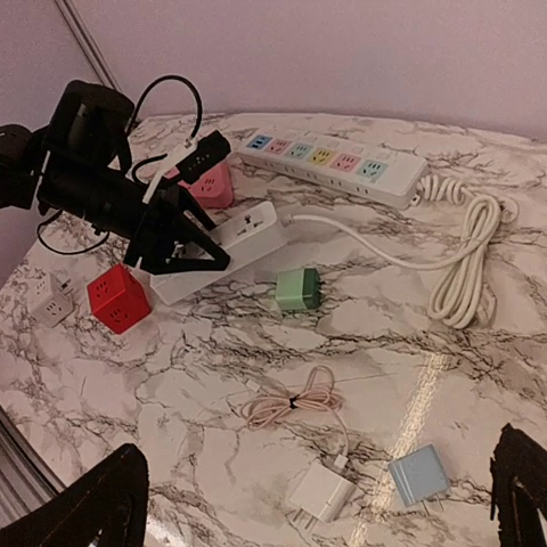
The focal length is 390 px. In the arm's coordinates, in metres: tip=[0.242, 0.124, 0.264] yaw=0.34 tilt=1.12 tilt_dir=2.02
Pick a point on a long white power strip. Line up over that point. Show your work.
Long white power strip: pixel (377, 173)
Where the gripper would land: (383, 508)
Offset right in the image ≈ 0.037 m
Offset up in the image ≈ 0.385 m
Image right, in the arm's axes = (cos(yaw), sin(yaw)) = (cos(0.34), sin(0.34)) = (0.943, 0.333)
Image up, in the arm's axes = (-sin(yaw), cos(yaw)) = (-0.333, 0.943)
Move = offset right * image right + offset up * image up = 0.037 * (0.943, 0.333) + 0.385 * (-0.333, 0.943) = (-0.093, 0.375) m
New position = tip + move = (0.242, 0.124) + (-0.093, 0.375) = (0.149, 0.499) m
Distance to move = sqrt((-0.093)^2 + 0.375^2) = 0.386 m
Already lined up (within 0.02 m)? 0.386 >= 0.02, so no
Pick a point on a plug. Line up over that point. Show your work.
Plug: pixel (324, 490)
Where the gripper would land: (383, 508)
Offset right in the image ≈ -0.046 m
Offset up in the image ≈ 0.018 m
Image right, in the arm's axes = (cos(yaw), sin(yaw)) = (cos(0.34), sin(0.34)) = (0.943, 0.333)
Image up, in the arm's axes = (-sin(yaw), cos(yaw)) = (-0.333, 0.943)
Move = offset right * image right + offset up * image up = -0.046 * (0.943, 0.333) + 0.018 * (-0.333, 0.943) = (-0.049, 0.002) m
New position = tip + move = (0.242, 0.124) + (-0.049, 0.002) = (0.193, 0.126) m
Distance to move = sqrt((-0.049)^2 + 0.002^2) = 0.049 m
Already lined up (within 0.02 m)? 0.049 >= 0.02, so no
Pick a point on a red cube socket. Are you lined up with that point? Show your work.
Red cube socket: pixel (119, 302)
Where the gripper would land: (383, 508)
Offset right in the image ≈ -0.298 m
Offset up in the image ≈ 0.233 m
Image right, in the arm's axes = (cos(yaw), sin(yaw)) = (cos(0.34), sin(0.34)) = (0.943, 0.333)
Image up, in the arm's axes = (-sin(yaw), cos(yaw)) = (-0.333, 0.943)
Move = offset right * image right + offset up * image up = -0.298 * (0.943, 0.333) + 0.233 * (-0.333, 0.943) = (-0.359, 0.120) m
New position = tip + move = (0.242, 0.124) + (-0.359, 0.120) = (-0.117, 0.244) m
Distance to move = sqrt((-0.359)^2 + 0.120^2) = 0.379 m
Lined up (within 0.02 m)? 0.379 >= 0.02, so no
